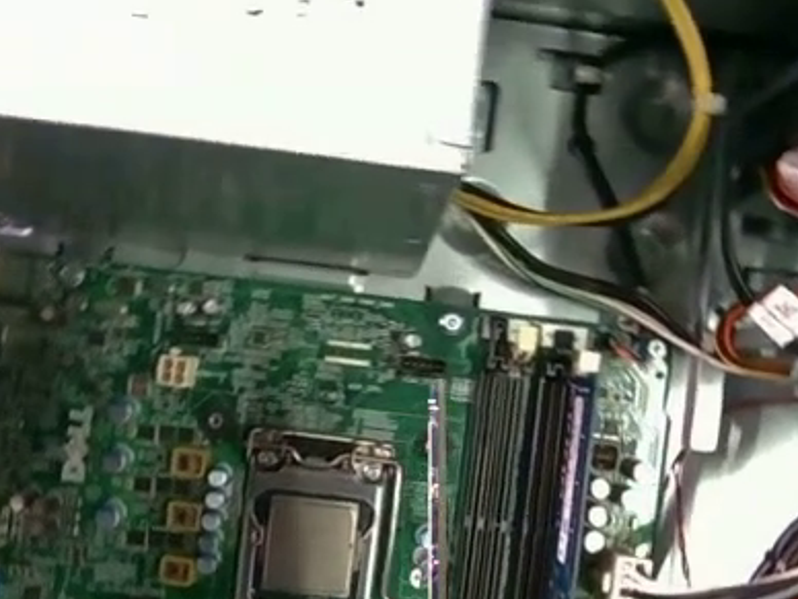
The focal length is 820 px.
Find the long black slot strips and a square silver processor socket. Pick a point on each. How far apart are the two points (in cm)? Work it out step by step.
Long black slot strips: at (506, 492), depth ≈ 27.8 cm
Square silver processor socket: at (311, 546), depth ≈ 27.5 cm
Offset in the image plane ≈ 6.8 cm
Depth offset = 27.8 - 27.5 = 0.3 cm
Total distance = √(offset in the image plane² + depth offset²) = √(6.8² + 0.3²) = 6.8 cm
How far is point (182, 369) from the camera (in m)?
0.28
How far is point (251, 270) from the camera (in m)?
0.29
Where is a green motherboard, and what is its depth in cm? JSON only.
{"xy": [130, 371], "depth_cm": 28.0}
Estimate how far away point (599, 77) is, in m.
0.29
